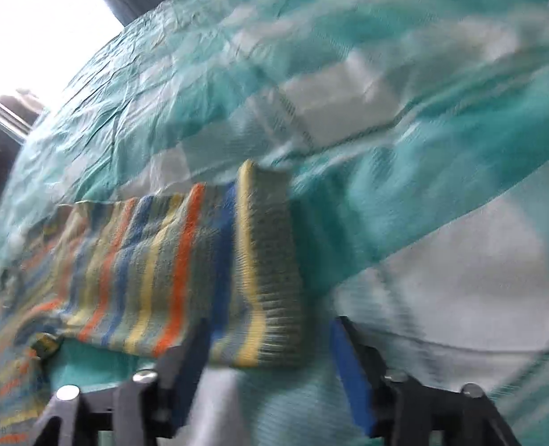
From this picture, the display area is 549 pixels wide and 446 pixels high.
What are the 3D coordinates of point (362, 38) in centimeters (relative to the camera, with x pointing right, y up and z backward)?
(7.9, 16.8, -19.9)

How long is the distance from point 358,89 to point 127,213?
0.195 meters

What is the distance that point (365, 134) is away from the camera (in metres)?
0.156

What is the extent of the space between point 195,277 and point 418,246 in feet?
0.365

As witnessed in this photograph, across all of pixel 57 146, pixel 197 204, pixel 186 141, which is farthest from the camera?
pixel 57 146

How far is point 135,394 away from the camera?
5.6cm

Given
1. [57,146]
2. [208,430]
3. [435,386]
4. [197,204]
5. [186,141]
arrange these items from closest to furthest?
[435,386]
[208,430]
[197,204]
[186,141]
[57,146]

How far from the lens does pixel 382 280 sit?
4.49 inches

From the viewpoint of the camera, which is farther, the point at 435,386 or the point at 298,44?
the point at 298,44

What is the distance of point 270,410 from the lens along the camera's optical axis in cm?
10.1

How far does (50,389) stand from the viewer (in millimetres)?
155

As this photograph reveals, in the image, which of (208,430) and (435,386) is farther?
(208,430)

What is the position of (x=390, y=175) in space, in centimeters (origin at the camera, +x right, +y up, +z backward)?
(6.2, 2.7, -13.7)

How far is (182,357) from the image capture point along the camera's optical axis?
0.252 feet

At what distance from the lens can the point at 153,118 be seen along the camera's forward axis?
261 millimetres

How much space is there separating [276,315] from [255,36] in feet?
1.001

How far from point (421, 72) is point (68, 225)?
35.9 centimetres

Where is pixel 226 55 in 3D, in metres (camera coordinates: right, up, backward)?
(-0.052, 0.195, -0.272)

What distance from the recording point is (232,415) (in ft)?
0.342

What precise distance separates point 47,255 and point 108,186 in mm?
128

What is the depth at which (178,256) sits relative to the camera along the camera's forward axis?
14.4cm

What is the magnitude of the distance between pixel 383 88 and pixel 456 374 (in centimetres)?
17.6

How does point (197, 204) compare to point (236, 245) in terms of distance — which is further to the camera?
point (197, 204)
